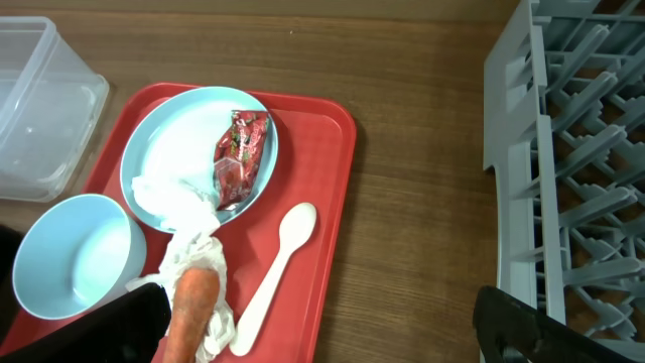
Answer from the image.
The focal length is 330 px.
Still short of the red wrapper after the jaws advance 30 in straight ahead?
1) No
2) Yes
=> 1
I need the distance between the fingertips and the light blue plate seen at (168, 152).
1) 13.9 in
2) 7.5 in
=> 1
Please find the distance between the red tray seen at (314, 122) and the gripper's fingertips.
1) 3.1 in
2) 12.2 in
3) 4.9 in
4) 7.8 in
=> 2
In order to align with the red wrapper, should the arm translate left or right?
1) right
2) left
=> 2
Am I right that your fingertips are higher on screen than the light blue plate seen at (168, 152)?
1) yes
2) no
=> 2
